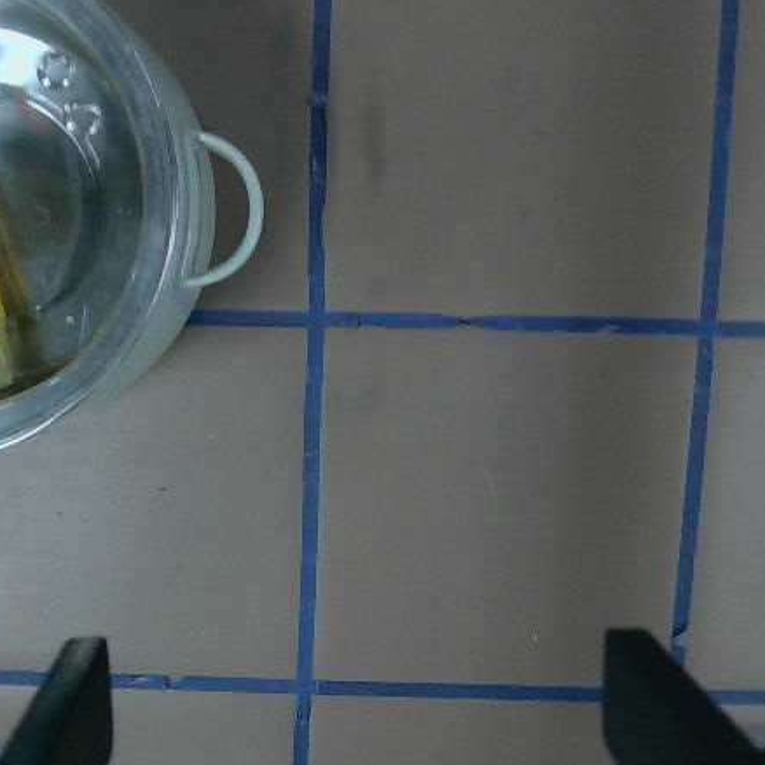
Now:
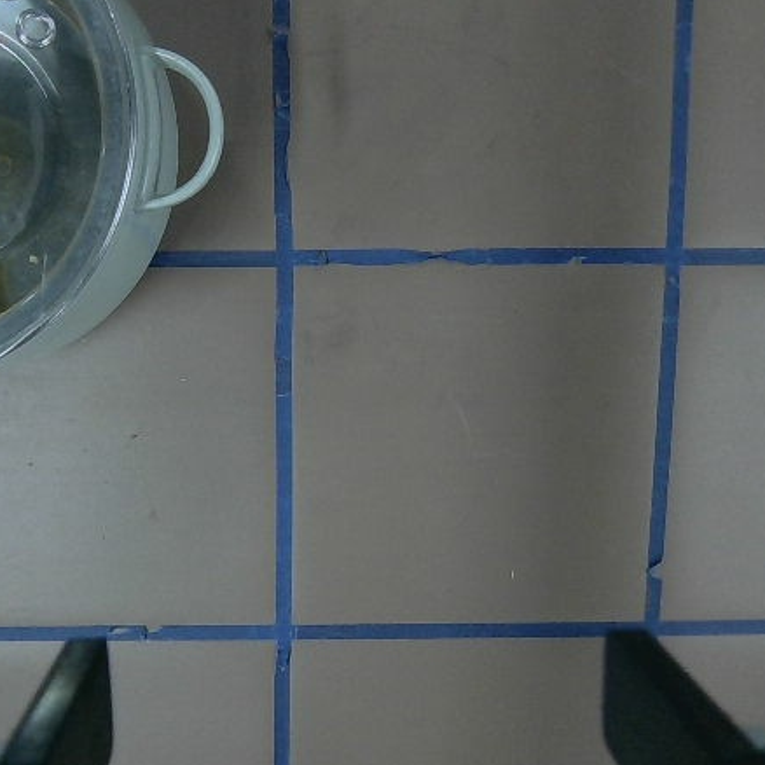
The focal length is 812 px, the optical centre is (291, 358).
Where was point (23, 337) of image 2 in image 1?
[61, 412]
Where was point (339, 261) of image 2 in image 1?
[371, 323]
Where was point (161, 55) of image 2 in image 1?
[205, 139]
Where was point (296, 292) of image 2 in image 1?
[326, 353]
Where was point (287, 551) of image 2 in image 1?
[310, 608]
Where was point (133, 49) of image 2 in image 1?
[177, 132]
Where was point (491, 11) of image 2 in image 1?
[530, 80]
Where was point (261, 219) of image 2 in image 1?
[294, 280]
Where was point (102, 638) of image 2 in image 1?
[124, 687]
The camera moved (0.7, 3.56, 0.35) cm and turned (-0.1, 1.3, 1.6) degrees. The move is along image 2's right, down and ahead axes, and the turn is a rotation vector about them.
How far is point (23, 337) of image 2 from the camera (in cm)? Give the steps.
Match in image 1: (61, 412)
Lens distortion: small
Corrected for the turn = (61, 412) rotated by (0.1, -1.3, -1.6) degrees = (43, 418)
Parallax in y = 418 - 337 = 81 px
Pixels from centre = 418 - 358 = 60 px
Depth = (focal length · move down - pixels from centre · move ahead) / parallax = (812 · 3.56 - 60 · 0.35) / 81 = (2890.72 - 21) / 81 = 2869.72 / 81 = 35.4 cm
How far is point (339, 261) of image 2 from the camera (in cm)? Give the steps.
Match in image 1: (371, 323)
Lens distortion: small
Corrected for the turn = (371, 323) rotated by (0.1, -1.3, -1.6) degrees = (351, 320)
Parallax in y = 320 - 261 = 59 px
Pixels from centre = 320 - 358 = -38 px
Depth = (focal length · move down - pixels from centre · move ahead) / parallax = (812 · 3.56 - (-38) · 0.35) / 59 = (2890.72 - (-13.3)) / 59 = 2904.02 / 59 = 49.2 cm
